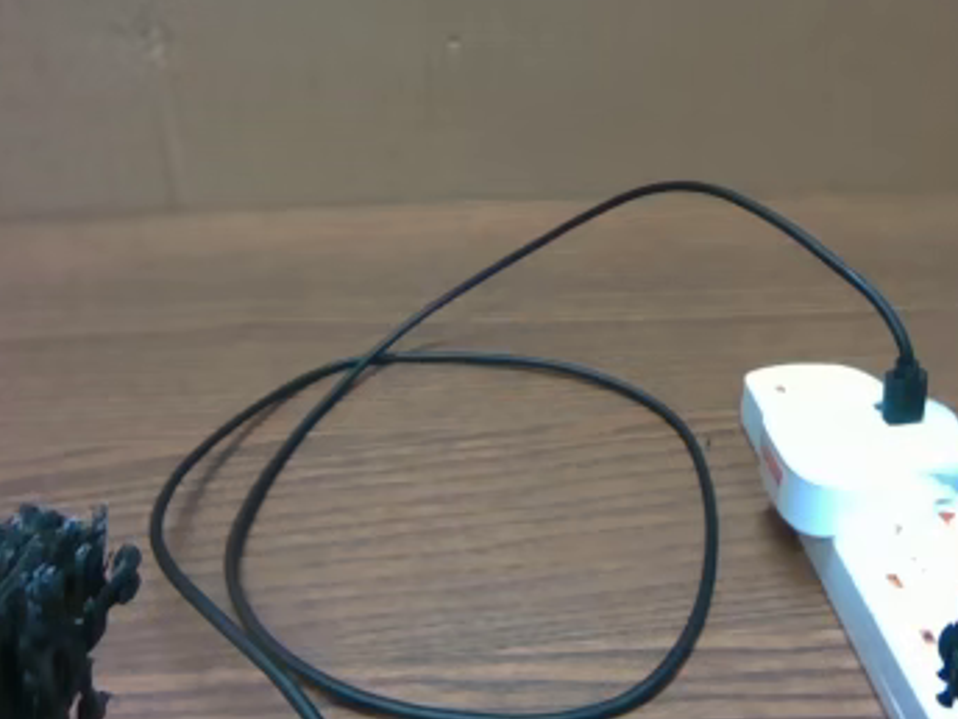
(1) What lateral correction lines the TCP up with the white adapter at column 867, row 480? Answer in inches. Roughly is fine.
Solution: right 4 inches
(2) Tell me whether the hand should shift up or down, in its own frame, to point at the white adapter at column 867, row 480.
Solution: down
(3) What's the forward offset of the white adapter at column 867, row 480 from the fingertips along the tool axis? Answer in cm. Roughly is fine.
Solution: 17 centimeters
